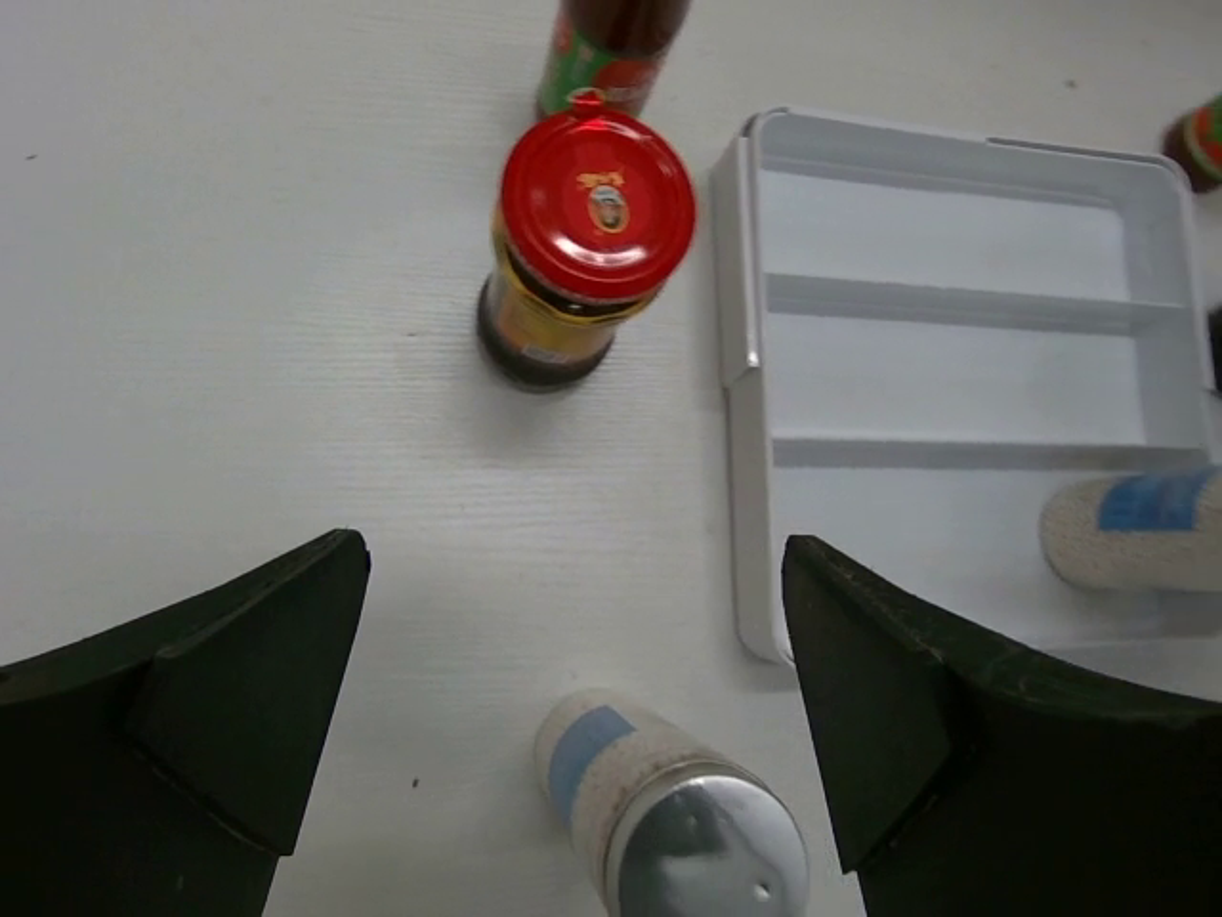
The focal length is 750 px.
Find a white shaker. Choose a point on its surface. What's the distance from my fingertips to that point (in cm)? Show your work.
Where the fingertips would meet: pixel (569, 550), depth ~ 14.9 cm
White shaker: pixel (1142, 530), depth ~ 35.3 cm
Forward = object depth - fingertip depth = 35.3 - 14.9 = 20.4 cm
Right of the fingertips ~ 26.6 cm
Down from the fingertips ~ 1.4 cm
Straight-line distance = sqrt(forward**2 + right**2 + down**2) = sqrt(20.4**2 + 26.6**2 + 1.4**2) = 33.6 cm
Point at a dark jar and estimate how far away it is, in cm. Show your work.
Location: (596, 209)
Edge pixels: (500, 196), (650, 303)
Size in the image = sqrt((650 - 500)**2 + (303 - 196)**2) = 184 px
Physical size ~ 5.9 cm
Distance = focal length * physical size / size in the image = 750 * 5.9 / 184 = 24.0 cm
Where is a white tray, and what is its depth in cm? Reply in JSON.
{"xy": [965, 316], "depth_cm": 41.9}
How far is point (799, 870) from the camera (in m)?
0.210
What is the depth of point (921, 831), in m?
0.084
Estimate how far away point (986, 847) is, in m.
0.070
